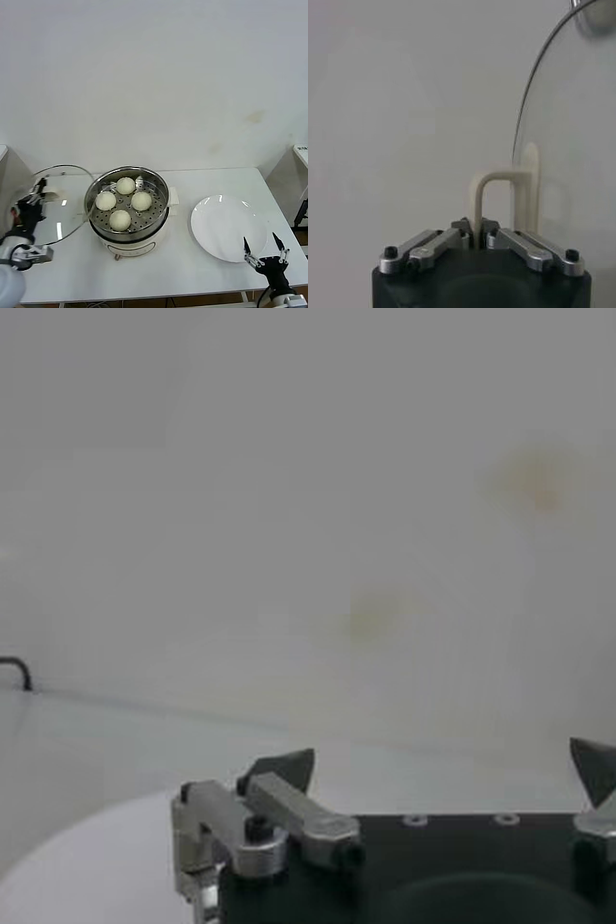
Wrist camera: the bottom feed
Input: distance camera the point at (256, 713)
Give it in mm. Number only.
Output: 736
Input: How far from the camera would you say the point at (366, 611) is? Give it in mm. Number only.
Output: 707
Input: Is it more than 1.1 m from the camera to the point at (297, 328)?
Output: nope
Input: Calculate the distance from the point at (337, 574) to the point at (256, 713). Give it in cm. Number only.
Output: 18
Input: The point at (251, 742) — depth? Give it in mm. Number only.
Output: 676
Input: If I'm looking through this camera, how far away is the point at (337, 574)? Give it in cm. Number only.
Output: 71
